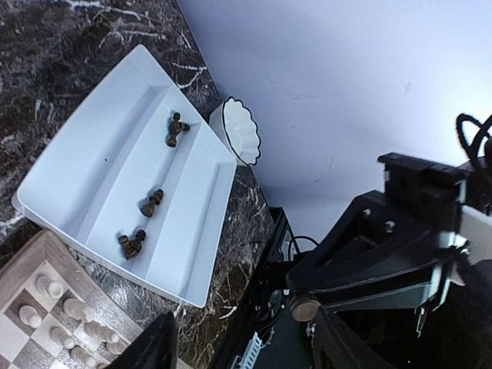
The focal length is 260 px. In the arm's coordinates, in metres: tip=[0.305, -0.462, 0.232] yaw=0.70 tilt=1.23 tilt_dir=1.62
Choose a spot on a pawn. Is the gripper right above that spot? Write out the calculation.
Pawn: at (75, 309)
Spot straight below the gripper: (245, 325)
Error right in the image ≈ 0.009 m (measured in the arm's xy plane; from this camera angle, the point appears left of the landing spot)
Error up in the image ≈ -0.009 m (measured in the arm's xy plane; from this camera angle, the point appears above the landing spot)
Image right, in the arm's axes = (cos(yaw), sin(yaw)) = (cos(0.70), sin(0.70)) = (0.765, 0.644)
Image up, in the arm's axes = (-sin(yaw), cos(yaw)) = (-0.644, 0.765)
Move = error right × image right + error up × image up = 0.009 × (0.765, 0.644) + (-0.009) × (-0.644, 0.765) = (0.013, -0.001) m
Goal = tip + move = (0.305, -0.462) + (0.013, -0.001) = (0.318, -0.463) m
Distance to move = √(0.013² + (-0.001)²) = 0.013 m
Lined up (within 0.02 m)? 0.013 < 0.02, so yes
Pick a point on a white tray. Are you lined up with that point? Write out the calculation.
White tray: at (86, 188)
Spot straight below the gripper: (245, 325)
Error right in the image ≈ 0.019 m (measured in the arm's xy plane; from this camera angle, the point appears left of the landing spot)
Error up in the image ≈ 0.115 m
Image right, in the arm's axes = (cos(yaw), sin(yaw)) = (cos(0.70), sin(0.70)) = (0.765, 0.644)
Image up, in the arm's axes = (-sin(yaw), cos(yaw)) = (-0.644, 0.765)
Move = error right × image right + error up × image up = 0.019 × (0.765, 0.644) + 0.115 × (-0.644, 0.765) = (-0.060, 0.100) m
Goal = tip + move = (0.305, -0.462) + (-0.060, 0.100) = (0.245, -0.362) m
Distance to move = √((-0.060)² + 0.100²) = 0.117 m
Lined up (within 0.02 m)? 0.117 ≥ 0.02, so no
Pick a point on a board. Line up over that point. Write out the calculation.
Board: at (29, 264)
Spot straight below the gripper: (245, 325)
Error right in the image ≈ -0.033 m
Error up in the image ≈ 0.021 m
Image right, in the arm's axes = (cos(yaw), sin(yaw)) = (cos(0.70), sin(0.70)) = (0.765, 0.644)
Image up, in the arm's axes = (-sin(yaw), cos(yaw)) = (-0.644, 0.765)
Move = error right × image right + error up × image up = -0.033 × (0.765, 0.644) + 0.021 × (-0.644, 0.765) = (-0.039, -0.005) m
Goal = tip + move = (0.305, -0.462) + (-0.039, -0.005) = (0.266, -0.467) m
Distance to move = √((-0.039)² + (-0.005)²) = 0.039 m
Lined up before moving (within 0.02 m)? 0.039 ≥ 0.02, so no
